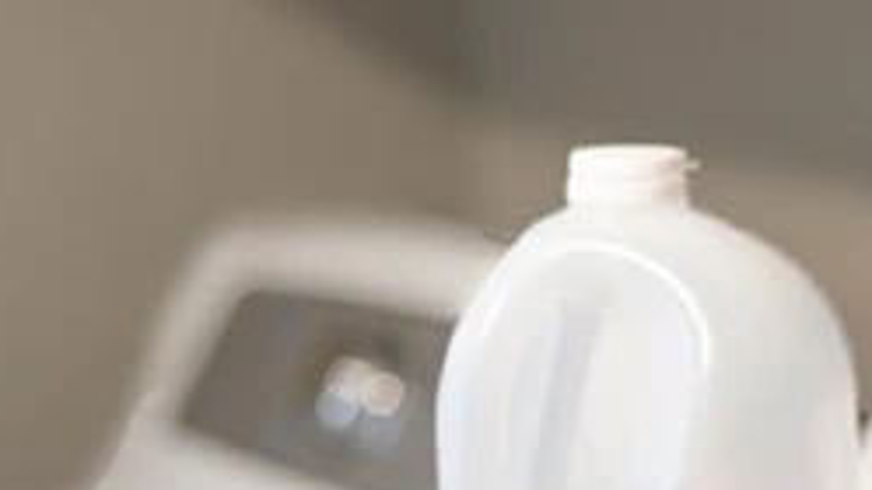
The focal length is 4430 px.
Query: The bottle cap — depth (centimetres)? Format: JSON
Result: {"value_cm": 145}
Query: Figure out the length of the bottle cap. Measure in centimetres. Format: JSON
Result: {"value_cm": 4}
